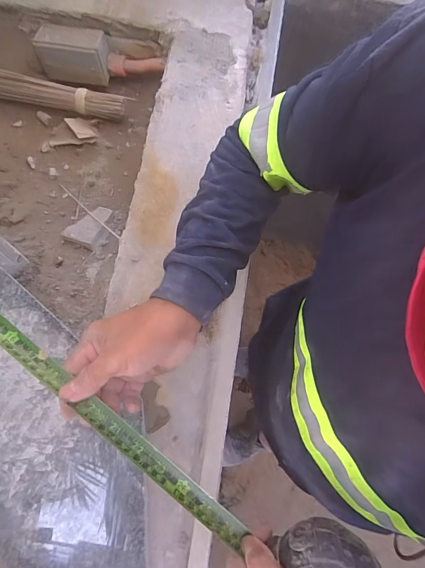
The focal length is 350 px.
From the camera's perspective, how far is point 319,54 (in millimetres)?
691

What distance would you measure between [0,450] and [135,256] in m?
0.27

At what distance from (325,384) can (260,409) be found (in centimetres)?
19.7

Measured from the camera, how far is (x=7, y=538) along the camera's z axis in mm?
359

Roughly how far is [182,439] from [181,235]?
24.2 centimetres

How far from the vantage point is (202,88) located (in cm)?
56.4

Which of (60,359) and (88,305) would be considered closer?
(60,359)

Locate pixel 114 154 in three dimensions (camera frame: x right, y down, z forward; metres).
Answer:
(-0.181, -0.239, 0.638)

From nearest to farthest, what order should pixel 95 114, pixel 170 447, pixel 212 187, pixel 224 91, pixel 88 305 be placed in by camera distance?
pixel 212 187
pixel 170 447
pixel 88 305
pixel 224 91
pixel 95 114

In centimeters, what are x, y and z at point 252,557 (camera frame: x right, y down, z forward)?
(3.1, 21.1, 26.7)

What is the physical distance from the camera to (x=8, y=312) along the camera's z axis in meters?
0.42

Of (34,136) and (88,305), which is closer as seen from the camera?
(88,305)

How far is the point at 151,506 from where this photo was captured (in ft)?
1.21

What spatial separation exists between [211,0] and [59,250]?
0.51 metres

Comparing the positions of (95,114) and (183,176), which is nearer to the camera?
(183,176)

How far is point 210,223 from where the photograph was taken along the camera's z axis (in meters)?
0.34

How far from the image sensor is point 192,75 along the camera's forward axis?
0.57 metres

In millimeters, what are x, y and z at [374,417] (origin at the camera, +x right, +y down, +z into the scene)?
(119, 98, 254)

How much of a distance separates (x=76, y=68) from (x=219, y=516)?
74.0 centimetres

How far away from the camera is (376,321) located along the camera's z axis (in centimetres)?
23.6

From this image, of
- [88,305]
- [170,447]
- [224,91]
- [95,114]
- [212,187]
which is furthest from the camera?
[95,114]

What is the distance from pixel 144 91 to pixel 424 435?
2.362ft

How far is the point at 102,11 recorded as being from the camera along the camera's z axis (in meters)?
0.61
